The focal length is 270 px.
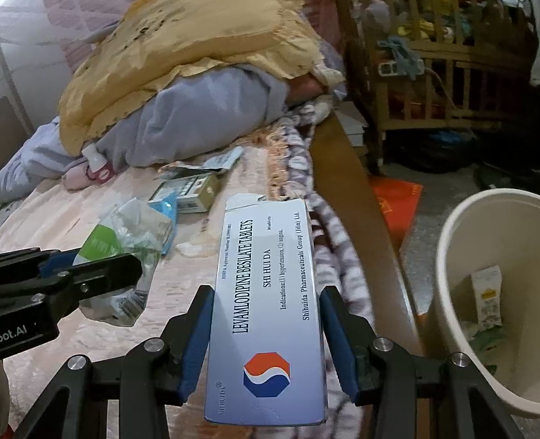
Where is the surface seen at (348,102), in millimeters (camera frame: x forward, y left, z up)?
(1197, -387, 572)

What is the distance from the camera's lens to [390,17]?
0.616 metres

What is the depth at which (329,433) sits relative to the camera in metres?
0.124

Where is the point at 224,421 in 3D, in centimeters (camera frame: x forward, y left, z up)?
(7.7, 1.6, -7.3)

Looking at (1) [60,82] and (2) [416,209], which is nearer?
(2) [416,209]

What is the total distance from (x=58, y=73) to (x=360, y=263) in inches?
84.78

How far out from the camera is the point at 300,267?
0.376 feet

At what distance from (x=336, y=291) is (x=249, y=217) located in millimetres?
59

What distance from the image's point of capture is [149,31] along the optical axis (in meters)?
0.415

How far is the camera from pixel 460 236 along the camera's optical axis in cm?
25.0

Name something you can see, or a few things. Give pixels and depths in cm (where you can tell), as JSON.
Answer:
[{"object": "cream plastic bin", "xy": [522, 308]}, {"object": "white tablet carton", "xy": [266, 299], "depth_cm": 10.7}]

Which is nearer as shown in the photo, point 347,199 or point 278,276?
point 278,276

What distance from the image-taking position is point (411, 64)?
700mm

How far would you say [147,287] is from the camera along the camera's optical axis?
148mm

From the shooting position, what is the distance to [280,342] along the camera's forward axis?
0.304 ft

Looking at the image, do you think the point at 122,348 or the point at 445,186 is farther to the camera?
the point at 445,186

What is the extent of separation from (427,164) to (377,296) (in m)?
0.975

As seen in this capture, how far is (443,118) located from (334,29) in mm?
738
